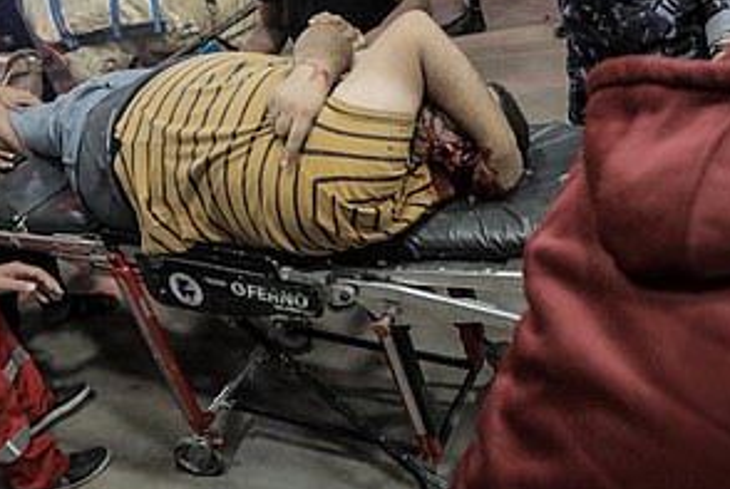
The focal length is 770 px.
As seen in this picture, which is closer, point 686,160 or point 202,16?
point 686,160

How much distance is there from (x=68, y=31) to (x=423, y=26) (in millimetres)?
2111

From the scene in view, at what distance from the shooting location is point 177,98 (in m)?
2.25

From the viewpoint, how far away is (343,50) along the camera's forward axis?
2.15 m

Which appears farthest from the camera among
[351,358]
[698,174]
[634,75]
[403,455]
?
[351,358]

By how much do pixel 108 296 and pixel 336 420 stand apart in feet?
4.68

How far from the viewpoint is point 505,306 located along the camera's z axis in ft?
7.52

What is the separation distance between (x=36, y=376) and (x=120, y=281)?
78cm

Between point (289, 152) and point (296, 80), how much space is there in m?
0.22

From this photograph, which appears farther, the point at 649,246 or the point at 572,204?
the point at 572,204

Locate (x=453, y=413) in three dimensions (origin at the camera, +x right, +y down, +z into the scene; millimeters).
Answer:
(283, 528, 2405)

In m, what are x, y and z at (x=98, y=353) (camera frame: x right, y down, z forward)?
(-1.15, 0.47, 3.44)

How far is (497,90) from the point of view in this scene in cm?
217

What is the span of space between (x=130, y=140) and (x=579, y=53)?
1572 millimetres

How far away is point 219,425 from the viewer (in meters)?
2.91

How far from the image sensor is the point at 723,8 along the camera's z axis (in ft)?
7.37

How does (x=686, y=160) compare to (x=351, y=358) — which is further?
(x=351, y=358)

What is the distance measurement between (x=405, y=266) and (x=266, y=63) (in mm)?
733

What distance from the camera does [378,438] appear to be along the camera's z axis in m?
2.47

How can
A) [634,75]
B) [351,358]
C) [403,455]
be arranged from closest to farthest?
[634,75]
[403,455]
[351,358]

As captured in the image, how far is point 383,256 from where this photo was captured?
2.11m

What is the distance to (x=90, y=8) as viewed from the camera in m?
3.39

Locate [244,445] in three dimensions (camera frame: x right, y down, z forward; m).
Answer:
(-0.42, 0.72, 2.82)
